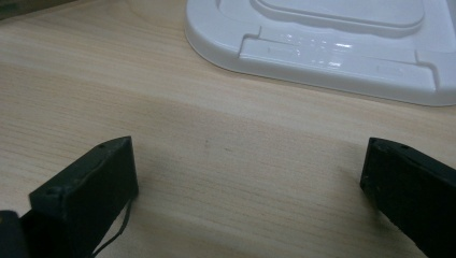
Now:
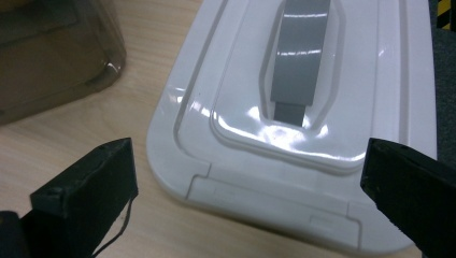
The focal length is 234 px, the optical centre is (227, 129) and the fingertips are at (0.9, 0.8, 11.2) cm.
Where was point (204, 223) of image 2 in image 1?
[258, 87]
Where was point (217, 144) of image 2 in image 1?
[262, 17]
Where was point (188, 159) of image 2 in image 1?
[236, 23]
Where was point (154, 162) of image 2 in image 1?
[198, 26]
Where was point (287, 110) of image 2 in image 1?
out of view
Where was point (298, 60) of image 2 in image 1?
out of view
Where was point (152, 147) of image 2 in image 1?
[193, 13]
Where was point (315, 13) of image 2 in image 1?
out of view
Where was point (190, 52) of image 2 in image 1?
out of view
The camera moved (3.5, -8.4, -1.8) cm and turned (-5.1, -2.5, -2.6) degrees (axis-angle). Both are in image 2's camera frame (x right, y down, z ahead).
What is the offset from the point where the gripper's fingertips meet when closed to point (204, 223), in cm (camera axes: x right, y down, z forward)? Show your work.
Same point in image 1: (258, 87)
Lens distortion: small
Without the rotation = (258, 87) rotated by (5.1, 2.5, 2.6) degrees = (272, 66)
Shift in y = 66 - 223 = -157 px
Pixels from centre = 66 - 129 = -63 px
Depth = (focal length * move down - pixels from centre * move ahead) / shift = (234 * (-8.4) - (-63) * (-1.8)) / (-157) = (-1965.6 - 113.4) / (-157) = -2079 / (-157) = 13.2 cm
Right of the camera = (x - centre x) * depth / focal length = (204 - 227) * 13.2 / 234 = -1.3 cm
Down from the camera = (y - centre y) * depth / focal length = (223 - 129) * 13.2 / 234 = 5.3 cm
From the fingertips = (right, down, depth) - fingertips = (-1.3, 5.3, 13.2) - (0.9, 0.8, 11.2) = (-2.2, 4.5, 2.0) cm
Between the fingers? no
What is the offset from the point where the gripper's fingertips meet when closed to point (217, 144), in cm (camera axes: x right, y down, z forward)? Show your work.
Same point in image 1: (262, 17)
Lens distortion: small
Without the rotation = (262, 17) rotated by (5.1, 2.5, 2.6) degrees = (280, -9)
Shift in y = -9 - 144 = -153 px
Pixels from centre = -9 - 129 = -138 px
Depth = (focal length * move down - pixels from centre * move ahead) / shift = (234 * (-8.4) - (-138) * (-1.8)) / (-153) = (-1965.6 - 248.4) / (-153) = -2214 / (-153) = 14.5 cm
Right of the camera = (x - centre x) * depth / focal length = (217 - 227) * 14.5 / 234 = -0.6 cm
Down from the camera = (y - centre y) * depth / focal length = (144 - 129) * 14.5 / 234 = 0.9 cm
From the fingertips = (right, down, depth) - fingertips = (-0.6, 0.9, 14.5) - (0.9, 0.8, 11.2) = (-1.5, 0.1, 3.3) cm
Between the fingers? no
